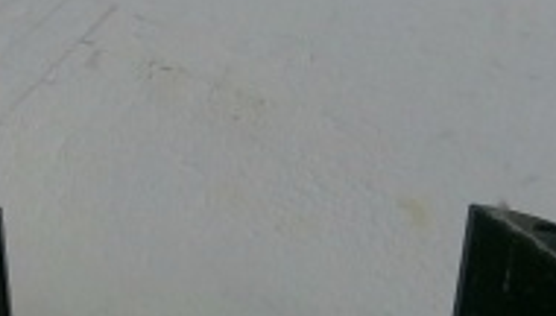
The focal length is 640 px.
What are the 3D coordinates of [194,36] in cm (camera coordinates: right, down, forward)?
(-3.0, -4.3, 23.0)

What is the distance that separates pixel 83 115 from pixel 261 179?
6.1cm

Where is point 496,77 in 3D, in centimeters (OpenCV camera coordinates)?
(6.9, -2.5, 22.6)

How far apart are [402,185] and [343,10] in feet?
0.282

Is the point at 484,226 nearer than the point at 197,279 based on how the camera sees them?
Yes

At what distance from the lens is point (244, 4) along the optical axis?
0.245 m

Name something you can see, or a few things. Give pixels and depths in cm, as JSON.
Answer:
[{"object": "white gridded mat", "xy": [206, 92], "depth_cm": 20.9}]

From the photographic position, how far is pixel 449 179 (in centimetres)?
19.1

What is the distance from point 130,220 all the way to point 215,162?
0.105 ft

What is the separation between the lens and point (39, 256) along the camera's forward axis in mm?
159

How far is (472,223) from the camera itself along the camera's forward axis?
10.2 centimetres

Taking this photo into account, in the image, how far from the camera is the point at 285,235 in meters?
0.171

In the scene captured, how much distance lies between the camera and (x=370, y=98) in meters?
0.213

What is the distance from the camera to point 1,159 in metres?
0.181

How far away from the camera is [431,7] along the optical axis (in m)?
0.252

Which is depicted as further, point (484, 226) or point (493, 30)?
point (493, 30)

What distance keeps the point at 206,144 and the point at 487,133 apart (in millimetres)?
85

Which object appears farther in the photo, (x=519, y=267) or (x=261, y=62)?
(x=261, y=62)
